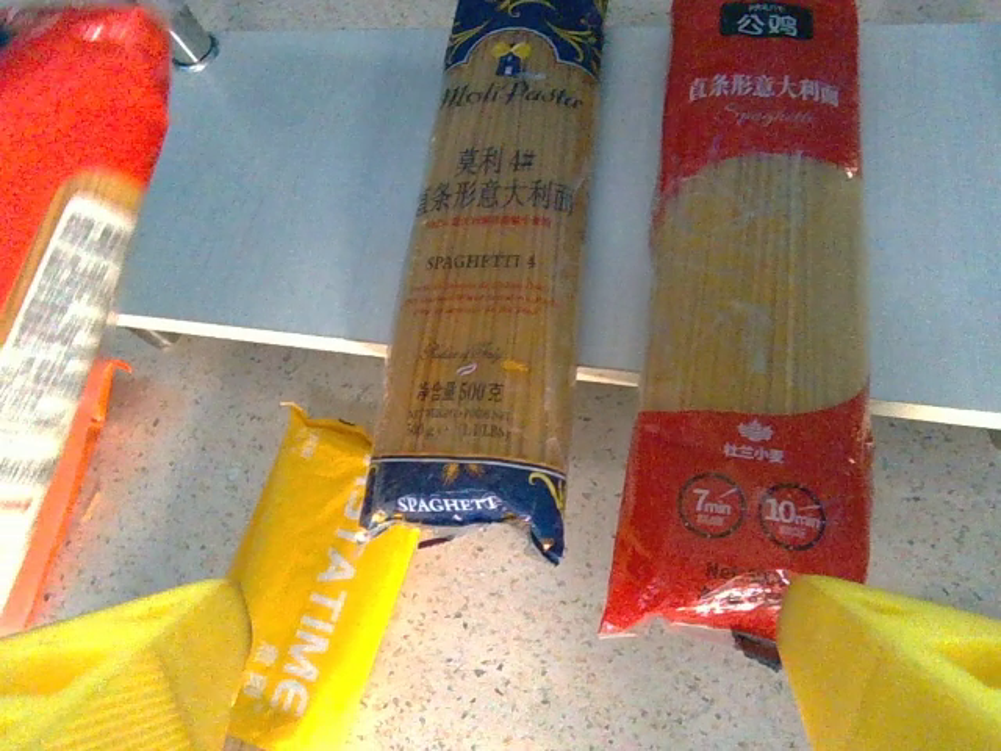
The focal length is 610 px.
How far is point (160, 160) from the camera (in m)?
0.34
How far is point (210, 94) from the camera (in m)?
0.36
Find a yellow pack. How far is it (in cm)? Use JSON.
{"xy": [321, 587], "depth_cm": 27.5}
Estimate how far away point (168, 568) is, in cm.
32.1
